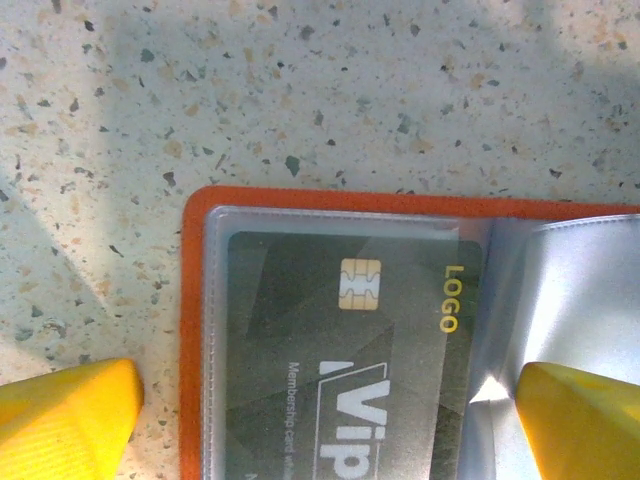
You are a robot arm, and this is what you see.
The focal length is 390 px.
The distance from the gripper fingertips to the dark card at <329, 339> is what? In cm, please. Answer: 1.3 cm
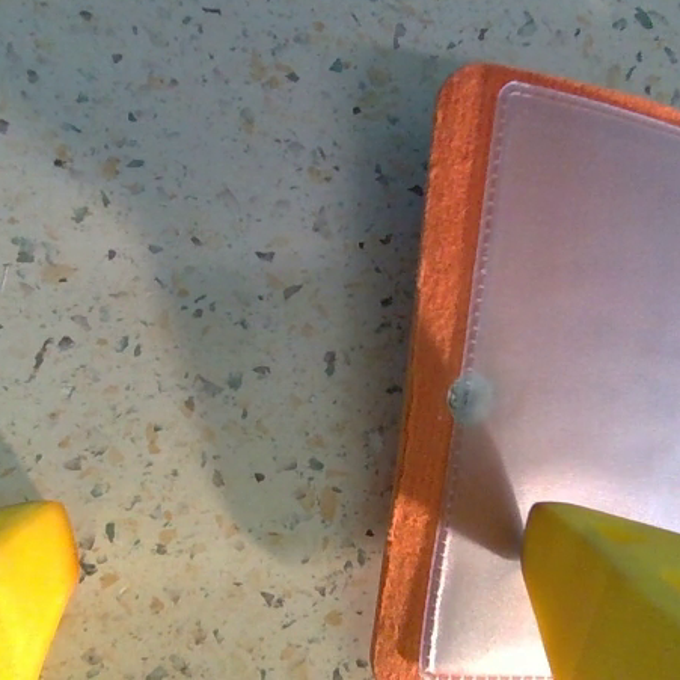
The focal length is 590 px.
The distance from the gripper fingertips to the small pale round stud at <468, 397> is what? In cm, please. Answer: 3.6 cm
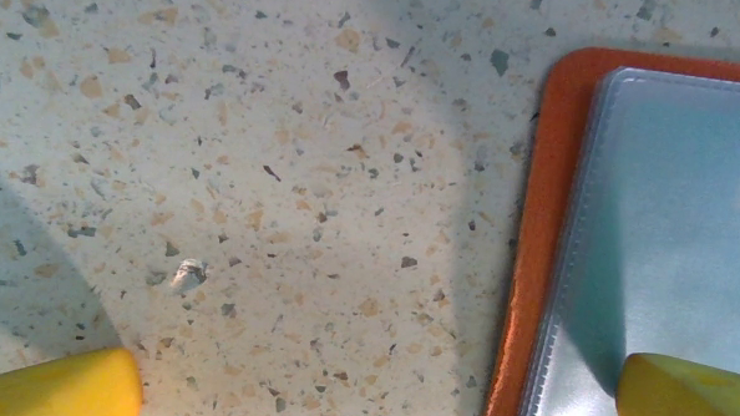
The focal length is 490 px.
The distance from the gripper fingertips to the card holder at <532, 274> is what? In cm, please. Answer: 3.6 cm
